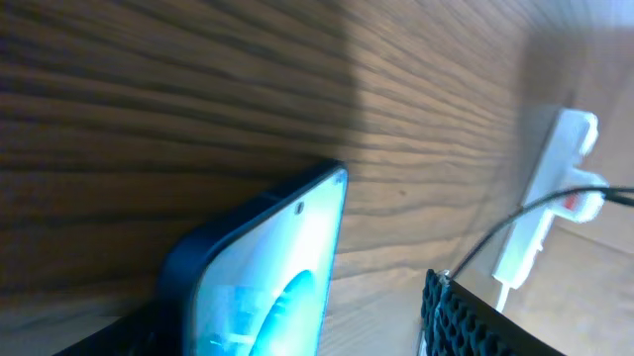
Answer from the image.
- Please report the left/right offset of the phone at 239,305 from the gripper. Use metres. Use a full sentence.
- The lateral shift required before the jaws line up with the phone at 239,305 is 0.021 meters left.
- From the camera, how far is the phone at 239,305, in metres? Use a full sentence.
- The estimated depth of the phone at 239,305 from the camera is 0.087 meters.
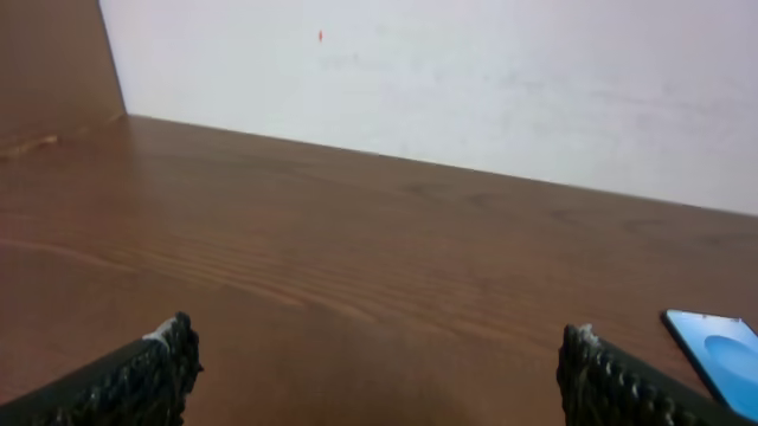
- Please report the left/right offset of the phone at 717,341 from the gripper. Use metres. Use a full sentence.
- The lateral shift required before the jaws line up with the phone at 717,341 is 0.291 meters right.
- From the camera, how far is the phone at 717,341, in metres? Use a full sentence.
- The estimated depth of the phone at 717,341 from the camera is 0.330 meters.
